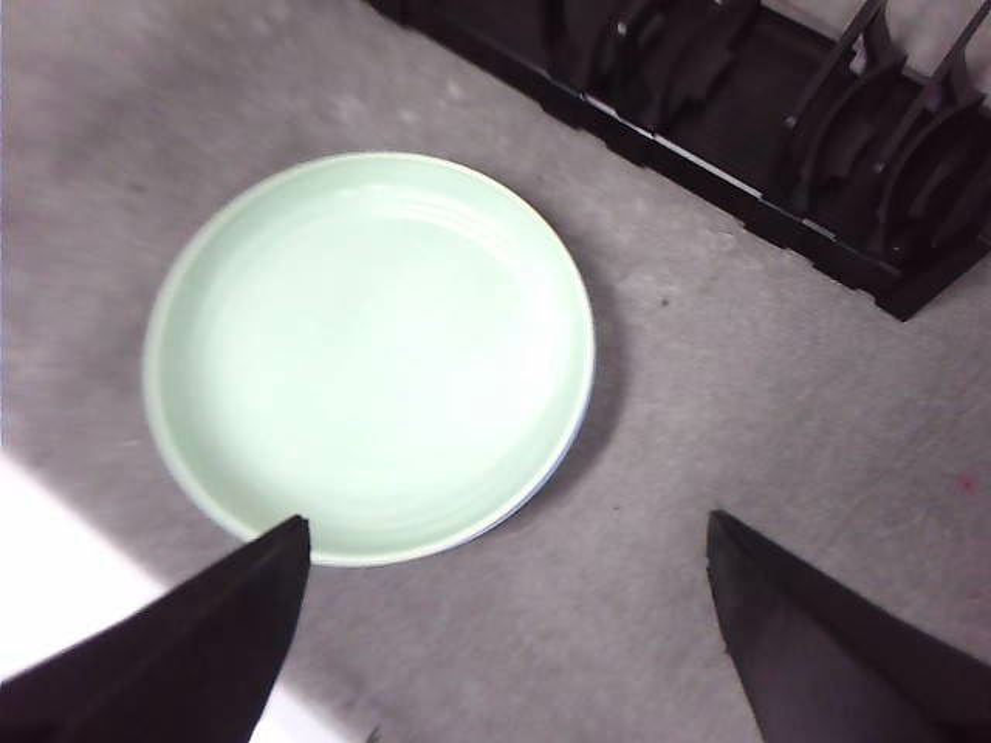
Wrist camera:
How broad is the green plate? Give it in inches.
8.3
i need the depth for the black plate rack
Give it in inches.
13.7
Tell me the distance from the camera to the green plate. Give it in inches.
13.9
